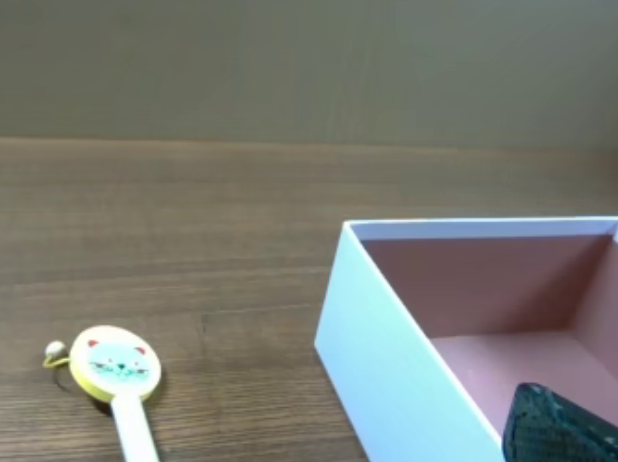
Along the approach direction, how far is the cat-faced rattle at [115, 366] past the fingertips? Something like 17.2 cm.
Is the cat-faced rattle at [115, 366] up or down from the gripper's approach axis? The gripper should go down.
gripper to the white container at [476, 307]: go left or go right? Confirmed: right.
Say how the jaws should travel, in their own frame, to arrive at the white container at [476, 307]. It's 16.0 cm right, 15.5 cm down and 24.0 cm forward.
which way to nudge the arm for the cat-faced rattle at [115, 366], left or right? Hmm, left.
